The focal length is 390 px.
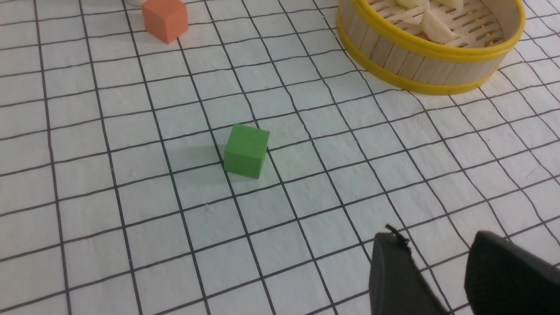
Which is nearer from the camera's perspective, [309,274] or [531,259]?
[531,259]

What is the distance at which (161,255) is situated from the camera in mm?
334

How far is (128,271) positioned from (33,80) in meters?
0.239

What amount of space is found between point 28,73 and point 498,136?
1.745 feet

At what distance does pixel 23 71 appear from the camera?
1.370 ft

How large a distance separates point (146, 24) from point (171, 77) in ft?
0.258

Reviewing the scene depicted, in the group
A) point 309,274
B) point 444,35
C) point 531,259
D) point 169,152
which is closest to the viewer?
point 531,259

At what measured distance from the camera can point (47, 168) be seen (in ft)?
1.187

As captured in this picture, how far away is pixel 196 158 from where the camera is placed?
0.391 metres

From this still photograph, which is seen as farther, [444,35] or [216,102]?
[444,35]

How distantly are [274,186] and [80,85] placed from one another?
0.233m

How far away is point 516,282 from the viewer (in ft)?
0.315

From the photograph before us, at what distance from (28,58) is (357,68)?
1.232 feet

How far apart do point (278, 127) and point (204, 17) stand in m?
0.193

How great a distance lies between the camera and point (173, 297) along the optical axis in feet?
1.040

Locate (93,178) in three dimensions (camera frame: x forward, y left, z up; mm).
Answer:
(363, 173, -14)

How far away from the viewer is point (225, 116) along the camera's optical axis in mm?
426

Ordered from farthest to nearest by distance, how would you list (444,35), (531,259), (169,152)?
(444,35) → (169,152) → (531,259)

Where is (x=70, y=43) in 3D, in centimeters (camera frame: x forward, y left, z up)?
(44.9, 24.0, 13.5)

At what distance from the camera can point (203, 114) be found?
423 millimetres

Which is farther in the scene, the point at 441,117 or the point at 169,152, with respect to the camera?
the point at 441,117

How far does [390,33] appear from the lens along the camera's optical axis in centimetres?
44.5

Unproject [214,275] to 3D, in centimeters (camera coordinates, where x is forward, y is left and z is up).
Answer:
(33.1, 5.8, -9.4)
